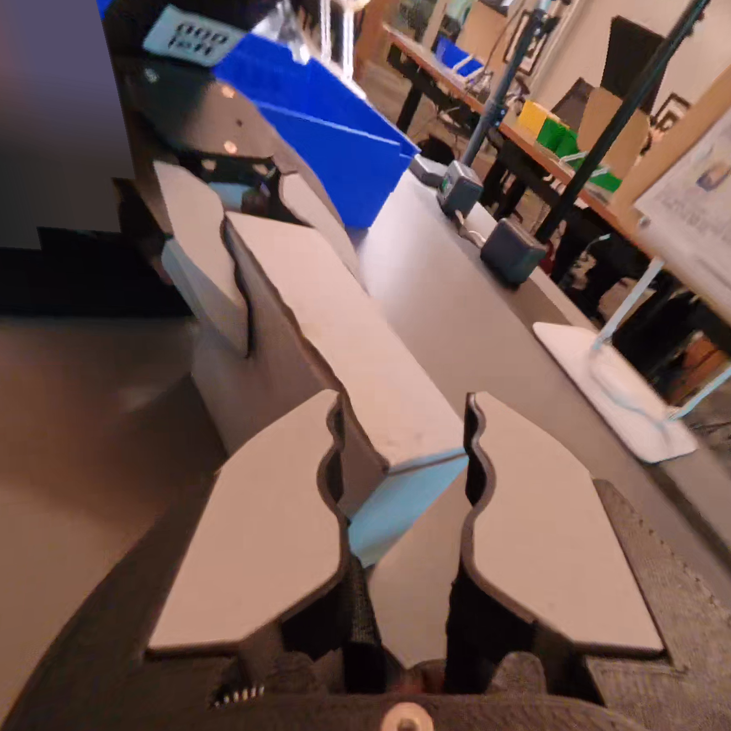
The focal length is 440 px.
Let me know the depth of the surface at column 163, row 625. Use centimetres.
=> 6.3 cm.
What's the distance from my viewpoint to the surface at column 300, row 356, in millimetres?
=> 181 mm.
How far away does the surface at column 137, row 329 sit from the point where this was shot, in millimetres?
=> 297 mm.
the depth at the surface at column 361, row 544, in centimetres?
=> 18.8 cm.
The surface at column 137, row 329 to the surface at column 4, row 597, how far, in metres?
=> 0.167 m.
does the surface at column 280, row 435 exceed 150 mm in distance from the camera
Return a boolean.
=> False
